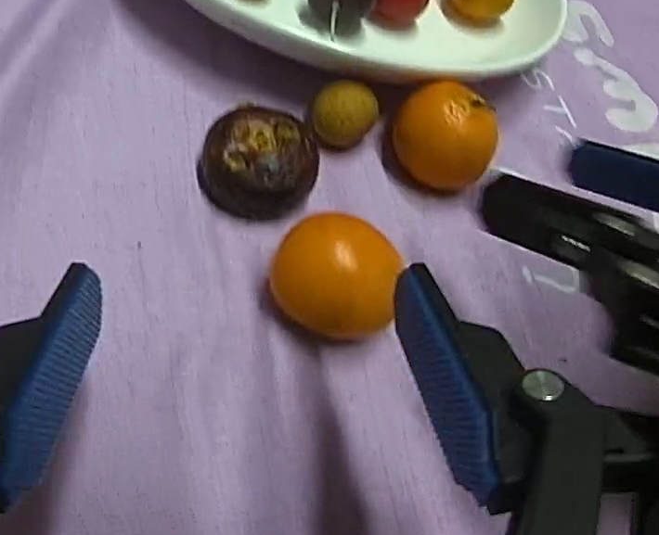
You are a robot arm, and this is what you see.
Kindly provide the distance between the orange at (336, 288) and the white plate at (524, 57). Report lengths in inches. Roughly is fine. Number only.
6
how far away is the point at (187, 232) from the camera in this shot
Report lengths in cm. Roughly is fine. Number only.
18
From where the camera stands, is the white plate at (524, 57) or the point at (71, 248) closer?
point at (71, 248)
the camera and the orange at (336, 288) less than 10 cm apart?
No
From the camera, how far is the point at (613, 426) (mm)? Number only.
82
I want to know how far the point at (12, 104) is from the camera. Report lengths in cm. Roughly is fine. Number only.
17
